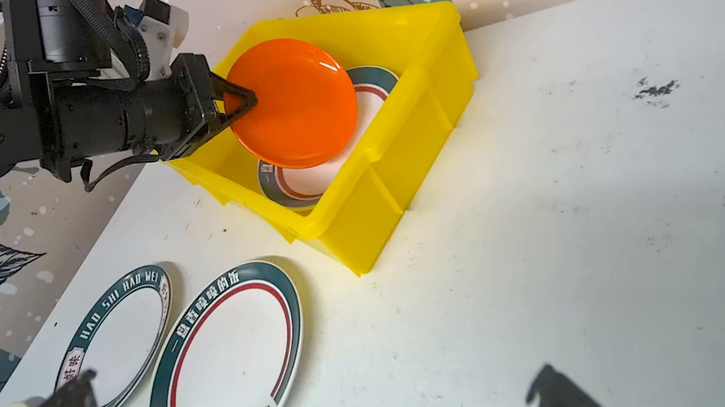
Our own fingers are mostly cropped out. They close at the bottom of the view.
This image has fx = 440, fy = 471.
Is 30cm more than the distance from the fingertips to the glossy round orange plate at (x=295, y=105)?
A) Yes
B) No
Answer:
B) No
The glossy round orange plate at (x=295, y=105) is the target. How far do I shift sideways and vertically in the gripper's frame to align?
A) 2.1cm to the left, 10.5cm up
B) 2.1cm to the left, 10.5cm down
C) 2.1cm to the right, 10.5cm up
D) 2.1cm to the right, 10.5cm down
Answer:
B) 2.1cm to the left, 10.5cm down
